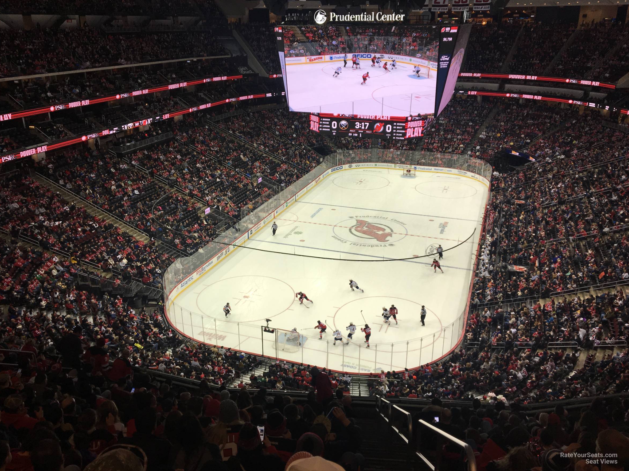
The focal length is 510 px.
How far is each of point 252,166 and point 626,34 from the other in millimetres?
33237

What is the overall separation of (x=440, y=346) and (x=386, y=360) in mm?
2087

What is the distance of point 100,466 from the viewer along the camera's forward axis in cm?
296

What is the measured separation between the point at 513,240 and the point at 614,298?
8625 millimetres

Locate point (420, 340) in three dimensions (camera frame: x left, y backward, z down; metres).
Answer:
(-3.87, -18.47, 3.84)

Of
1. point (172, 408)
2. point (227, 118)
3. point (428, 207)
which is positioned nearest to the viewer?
point (172, 408)

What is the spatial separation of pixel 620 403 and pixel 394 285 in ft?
66.0

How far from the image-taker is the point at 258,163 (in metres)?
40.2

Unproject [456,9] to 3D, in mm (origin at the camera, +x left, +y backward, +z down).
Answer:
(-8231, -29449, -13144)

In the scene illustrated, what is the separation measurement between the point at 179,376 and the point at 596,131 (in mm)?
39544

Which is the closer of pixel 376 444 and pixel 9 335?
pixel 376 444

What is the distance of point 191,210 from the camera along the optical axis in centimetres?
3102

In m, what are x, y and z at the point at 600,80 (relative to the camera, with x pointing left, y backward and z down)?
(-22.82, -40.41, -12.34)

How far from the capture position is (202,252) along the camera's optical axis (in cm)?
2594

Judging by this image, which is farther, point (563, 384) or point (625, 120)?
point (625, 120)

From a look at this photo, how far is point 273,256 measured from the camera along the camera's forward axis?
95.9ft

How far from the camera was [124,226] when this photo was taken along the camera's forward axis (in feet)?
91.7

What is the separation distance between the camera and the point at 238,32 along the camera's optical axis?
5084 cm

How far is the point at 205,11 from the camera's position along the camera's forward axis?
47.7m

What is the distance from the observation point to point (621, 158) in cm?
3323

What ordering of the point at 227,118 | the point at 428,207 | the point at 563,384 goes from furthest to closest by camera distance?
the point at 227,118 → the point at 428,207 → the point at 563,384

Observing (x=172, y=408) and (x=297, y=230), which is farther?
(x=297, y=230)

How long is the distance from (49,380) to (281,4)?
83.2ft
